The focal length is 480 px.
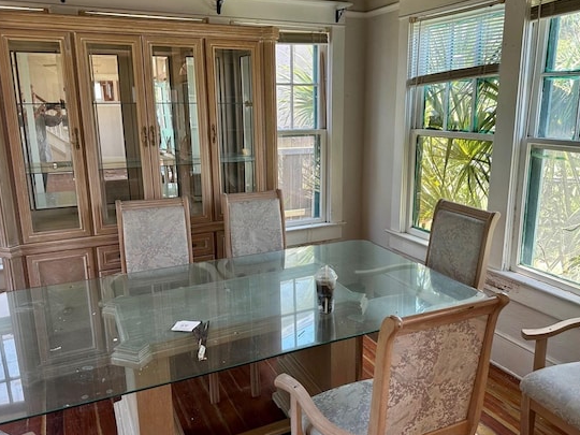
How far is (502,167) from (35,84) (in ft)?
8.40

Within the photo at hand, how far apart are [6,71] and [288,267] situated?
1729mm

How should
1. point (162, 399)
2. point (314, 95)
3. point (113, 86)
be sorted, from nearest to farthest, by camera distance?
point (162, 399), point (113, 86), point (314, 95)

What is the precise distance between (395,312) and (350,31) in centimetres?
240

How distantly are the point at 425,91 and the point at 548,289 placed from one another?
1.51m

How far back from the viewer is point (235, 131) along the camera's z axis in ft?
10.1

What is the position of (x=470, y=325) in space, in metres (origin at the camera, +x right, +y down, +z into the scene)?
(0.50, 0.30, 1.32)

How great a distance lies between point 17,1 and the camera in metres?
2.68

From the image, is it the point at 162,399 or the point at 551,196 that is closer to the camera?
the point at 162,399

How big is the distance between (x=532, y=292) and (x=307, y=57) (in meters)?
2.21

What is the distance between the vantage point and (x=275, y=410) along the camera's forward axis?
7.85 ft

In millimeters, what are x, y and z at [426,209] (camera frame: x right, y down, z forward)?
(971, -53, 3373)

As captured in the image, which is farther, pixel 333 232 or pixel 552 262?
pixel 333 232

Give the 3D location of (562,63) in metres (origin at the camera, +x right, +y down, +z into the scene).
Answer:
(1.36, -0.77, 2.34)

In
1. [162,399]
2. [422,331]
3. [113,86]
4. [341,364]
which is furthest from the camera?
[113,86]

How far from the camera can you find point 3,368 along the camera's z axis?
1578mm

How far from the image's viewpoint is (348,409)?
1.66 m

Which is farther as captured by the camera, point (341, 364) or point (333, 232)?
point (333, 232)

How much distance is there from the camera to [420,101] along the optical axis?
10.7 ft

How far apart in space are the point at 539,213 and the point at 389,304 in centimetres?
115

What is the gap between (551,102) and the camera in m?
2.42

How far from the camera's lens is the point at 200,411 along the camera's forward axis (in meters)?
2.41

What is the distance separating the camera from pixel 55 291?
7.20 feet
